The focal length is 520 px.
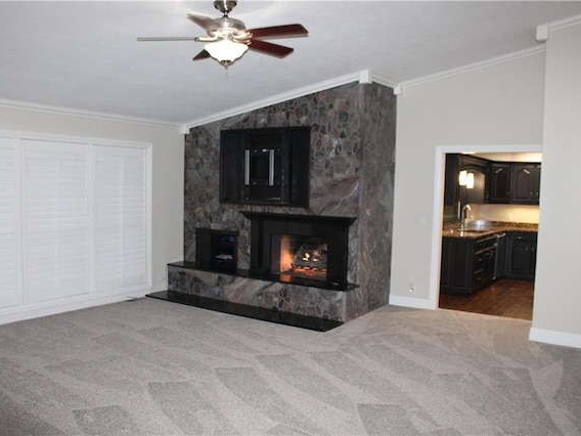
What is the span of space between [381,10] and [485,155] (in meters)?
5.19

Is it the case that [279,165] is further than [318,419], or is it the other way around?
[279,165]

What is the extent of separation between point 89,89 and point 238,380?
326 centimetres

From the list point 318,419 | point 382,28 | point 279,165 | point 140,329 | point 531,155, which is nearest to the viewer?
point 318,419

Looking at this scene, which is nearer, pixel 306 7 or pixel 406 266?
pixel 306 7

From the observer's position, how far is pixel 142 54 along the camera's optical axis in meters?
4.47

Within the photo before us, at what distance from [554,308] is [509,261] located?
12.3 ft

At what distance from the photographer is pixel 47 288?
18.9ft

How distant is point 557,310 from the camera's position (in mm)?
5019

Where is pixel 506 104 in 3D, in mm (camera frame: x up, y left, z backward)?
(1269, -2429, -5854)

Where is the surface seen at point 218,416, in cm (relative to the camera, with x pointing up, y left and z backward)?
(-132, 48, -345)

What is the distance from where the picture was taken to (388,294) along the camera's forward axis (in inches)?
263

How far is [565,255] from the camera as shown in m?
4.95

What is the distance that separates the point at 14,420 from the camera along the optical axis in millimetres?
3342

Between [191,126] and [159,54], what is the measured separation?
2.75m

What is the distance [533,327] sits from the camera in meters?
5.17

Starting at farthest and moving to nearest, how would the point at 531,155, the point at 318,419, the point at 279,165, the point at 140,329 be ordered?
the point at 531,155 → the point at 279,165 → the point at 140,329 → the point at 318,419

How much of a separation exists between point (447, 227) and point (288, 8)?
4954mm

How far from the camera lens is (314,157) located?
6172 millimetres

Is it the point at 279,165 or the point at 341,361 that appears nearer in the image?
the point at 341,361

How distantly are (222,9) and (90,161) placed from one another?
3420 mm

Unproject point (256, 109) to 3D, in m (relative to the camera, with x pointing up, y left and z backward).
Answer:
(1.39, 0.44, -6.62)

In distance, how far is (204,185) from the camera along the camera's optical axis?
720 centimetres
